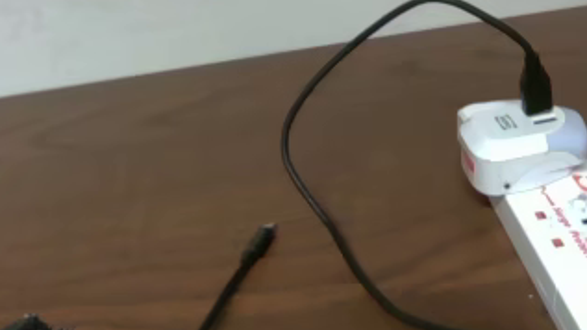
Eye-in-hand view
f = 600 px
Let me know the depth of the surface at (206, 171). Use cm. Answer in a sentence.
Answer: The depth of the surface at (206, 171) is 45.4 cm.
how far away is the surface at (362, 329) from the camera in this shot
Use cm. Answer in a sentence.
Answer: The z-distance from the camera to the surface at (362, 329) is 30.6 cm.
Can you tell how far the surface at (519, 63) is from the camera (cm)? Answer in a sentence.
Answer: Along the camera's viewing axis, the surface at (519, 63) is 50.7 cm out.
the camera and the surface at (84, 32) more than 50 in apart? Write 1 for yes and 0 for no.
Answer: 0
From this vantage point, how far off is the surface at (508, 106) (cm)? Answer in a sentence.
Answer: From the lens, the surface at (508, 106) is about 34.4 cm away.
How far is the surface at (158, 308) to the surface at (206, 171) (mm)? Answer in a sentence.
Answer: A string stretched from the surface at (158, 308) to the surface at (206, 171) would measure 133 mm.
